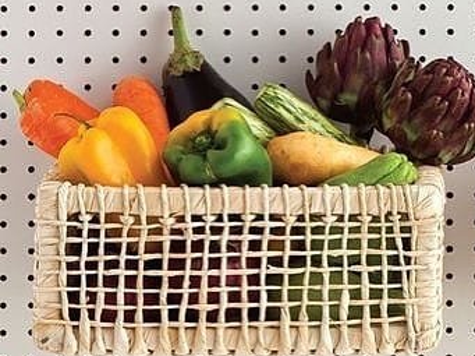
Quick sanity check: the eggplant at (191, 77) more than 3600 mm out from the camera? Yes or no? No.
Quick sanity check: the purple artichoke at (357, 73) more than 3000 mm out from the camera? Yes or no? No.
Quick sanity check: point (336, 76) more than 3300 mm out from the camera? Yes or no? No.
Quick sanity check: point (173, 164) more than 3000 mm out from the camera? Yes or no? No.
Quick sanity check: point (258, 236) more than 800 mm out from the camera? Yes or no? Yes.
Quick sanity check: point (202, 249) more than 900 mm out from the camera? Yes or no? Yes.
